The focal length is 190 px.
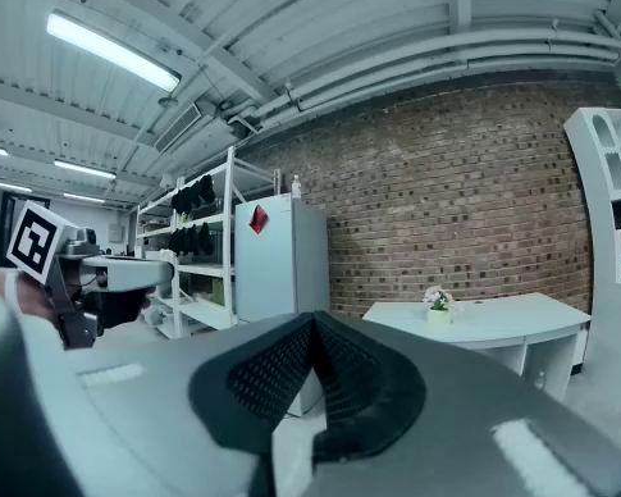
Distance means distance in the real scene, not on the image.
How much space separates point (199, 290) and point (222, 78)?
2565 millimetres

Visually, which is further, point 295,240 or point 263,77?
point 263,77

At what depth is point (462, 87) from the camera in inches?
38.60

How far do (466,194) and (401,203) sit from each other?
1.571ft

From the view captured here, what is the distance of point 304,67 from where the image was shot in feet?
4.462

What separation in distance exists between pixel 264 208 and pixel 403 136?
1.226 metres

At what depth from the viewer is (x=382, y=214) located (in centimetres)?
141.2

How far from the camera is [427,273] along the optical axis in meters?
1.258

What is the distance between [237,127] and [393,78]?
1.762 m

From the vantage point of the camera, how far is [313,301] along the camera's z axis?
131.4 cm

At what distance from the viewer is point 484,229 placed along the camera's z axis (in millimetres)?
1042

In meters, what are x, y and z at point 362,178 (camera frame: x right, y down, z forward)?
(0.434, -0.566, 1.480)

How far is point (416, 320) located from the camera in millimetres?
978

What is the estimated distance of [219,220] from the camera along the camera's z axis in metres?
1.373

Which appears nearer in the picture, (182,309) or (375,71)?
(375,71)

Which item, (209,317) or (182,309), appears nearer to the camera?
(209,317)

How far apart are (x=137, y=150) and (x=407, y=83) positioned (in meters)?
4.175

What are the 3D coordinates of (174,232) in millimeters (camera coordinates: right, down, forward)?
(-1341, -120, 1689)

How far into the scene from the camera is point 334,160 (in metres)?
1.604

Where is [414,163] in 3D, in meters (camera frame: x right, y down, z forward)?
(0.795, -0.628, 1.264)

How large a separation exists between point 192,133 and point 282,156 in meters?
1.258
